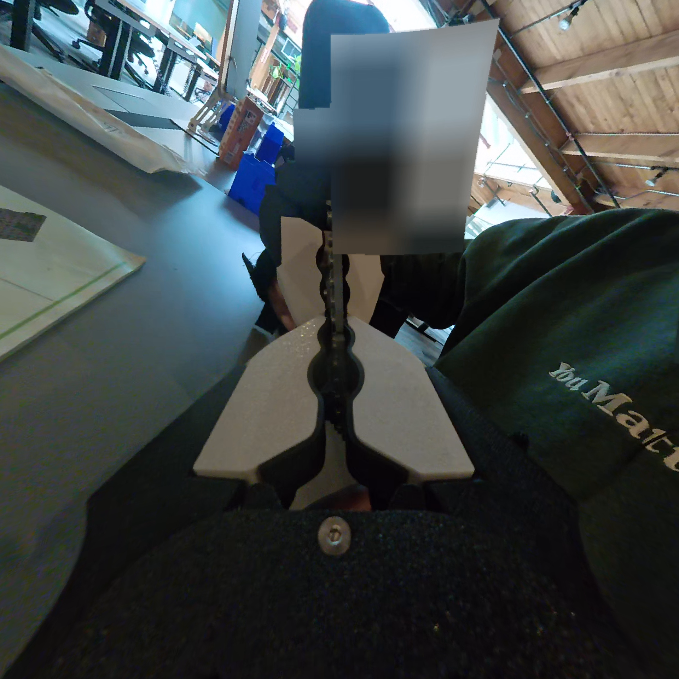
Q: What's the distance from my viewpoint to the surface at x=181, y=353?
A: about 0.228 metres
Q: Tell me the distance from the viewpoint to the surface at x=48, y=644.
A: about 0.040 metres
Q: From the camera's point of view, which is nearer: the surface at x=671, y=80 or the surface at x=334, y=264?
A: the surface at x=334, y=264
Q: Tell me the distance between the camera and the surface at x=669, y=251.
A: about 0.239 metres
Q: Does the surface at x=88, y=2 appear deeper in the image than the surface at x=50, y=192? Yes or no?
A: yes
